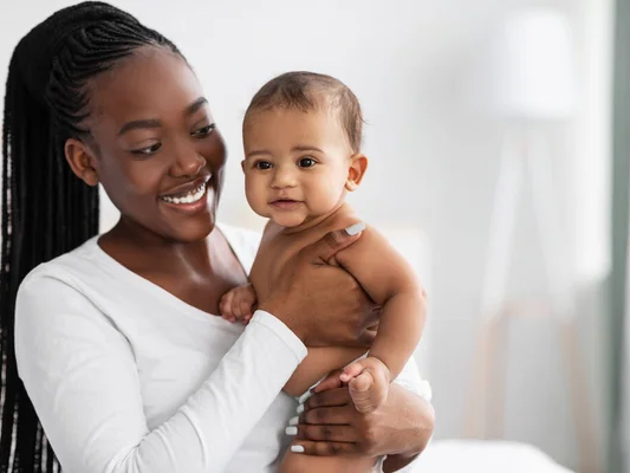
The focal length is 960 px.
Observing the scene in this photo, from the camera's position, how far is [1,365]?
168 centimetres

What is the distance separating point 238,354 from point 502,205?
2.50 meters

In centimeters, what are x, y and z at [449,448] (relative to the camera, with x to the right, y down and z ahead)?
(31, 49, 223)

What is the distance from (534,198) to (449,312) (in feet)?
1.81

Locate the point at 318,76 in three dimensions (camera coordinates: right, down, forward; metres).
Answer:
(0.01, -0.24, 1.42)

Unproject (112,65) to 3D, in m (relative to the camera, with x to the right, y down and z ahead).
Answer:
(-0.30, -0.26, 1.44)

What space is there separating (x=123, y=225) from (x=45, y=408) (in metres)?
0.34

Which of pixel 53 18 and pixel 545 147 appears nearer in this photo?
pixel 53 18

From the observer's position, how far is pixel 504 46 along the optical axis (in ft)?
11.2

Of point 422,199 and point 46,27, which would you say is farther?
point 422,199

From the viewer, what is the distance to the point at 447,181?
12.2ft

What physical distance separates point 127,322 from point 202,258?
0.71 ft

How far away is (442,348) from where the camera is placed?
12.3 feet

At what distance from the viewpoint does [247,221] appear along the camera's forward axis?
3.31 metres

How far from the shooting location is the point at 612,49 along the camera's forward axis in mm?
3563

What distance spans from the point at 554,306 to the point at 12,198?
2.51m

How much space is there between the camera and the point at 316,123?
1.37 m

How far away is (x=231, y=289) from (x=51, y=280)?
30cm

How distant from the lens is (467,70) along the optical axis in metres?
3.68

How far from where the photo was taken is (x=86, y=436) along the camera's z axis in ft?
4.20

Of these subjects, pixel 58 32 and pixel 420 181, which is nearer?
pixel 58 32
